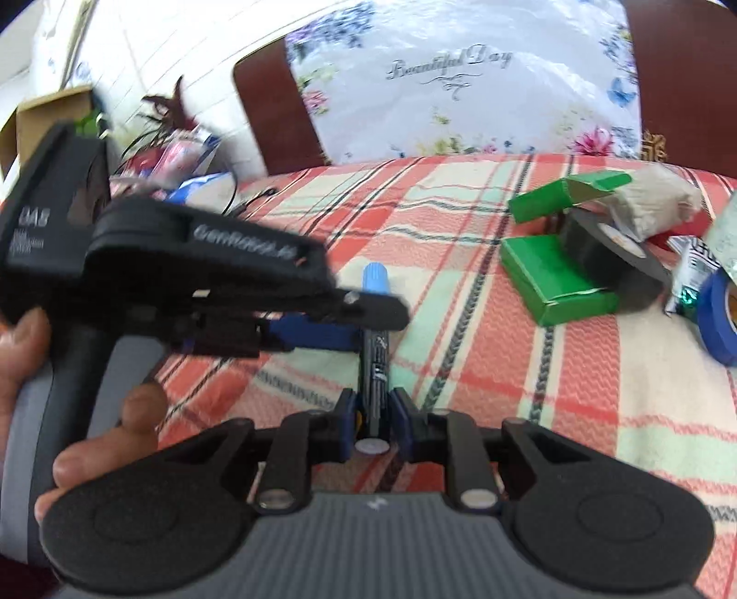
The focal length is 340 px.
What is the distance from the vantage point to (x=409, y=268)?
0.240 meters

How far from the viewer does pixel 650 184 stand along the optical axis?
17.3 centimetres

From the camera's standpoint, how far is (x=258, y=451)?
84 millimetres

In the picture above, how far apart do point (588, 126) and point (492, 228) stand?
23.0cm

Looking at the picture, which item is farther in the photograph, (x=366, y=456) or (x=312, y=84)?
(x=312, y=84)

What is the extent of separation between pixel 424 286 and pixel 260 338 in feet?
0.355

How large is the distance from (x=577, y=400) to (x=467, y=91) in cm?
38.1

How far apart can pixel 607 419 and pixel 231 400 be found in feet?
0.667

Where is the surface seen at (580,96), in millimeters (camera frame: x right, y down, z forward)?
(233, -253, 280)

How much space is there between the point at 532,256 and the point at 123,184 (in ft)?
2.345

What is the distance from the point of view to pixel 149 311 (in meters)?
0.106

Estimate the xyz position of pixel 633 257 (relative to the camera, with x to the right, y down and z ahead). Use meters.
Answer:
(0.135, -0.032, 0.143)

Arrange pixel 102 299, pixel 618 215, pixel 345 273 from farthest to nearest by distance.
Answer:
pixel 345 273 → pixel 618 215 → pixel 102 299

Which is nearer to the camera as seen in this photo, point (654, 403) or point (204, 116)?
point (654, 403)

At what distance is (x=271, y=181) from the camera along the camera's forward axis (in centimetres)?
55.2

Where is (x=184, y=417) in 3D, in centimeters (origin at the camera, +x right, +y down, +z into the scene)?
(-12.4, 6.4, 19.0)

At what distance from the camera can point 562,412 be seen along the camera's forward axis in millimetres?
132

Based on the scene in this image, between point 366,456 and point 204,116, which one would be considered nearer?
point 366,456

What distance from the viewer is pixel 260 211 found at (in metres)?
0.431

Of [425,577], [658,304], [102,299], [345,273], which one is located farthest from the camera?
[345,273]

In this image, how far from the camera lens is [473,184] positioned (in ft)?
1.012

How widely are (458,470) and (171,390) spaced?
22.4 cm

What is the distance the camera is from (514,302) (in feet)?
0.611
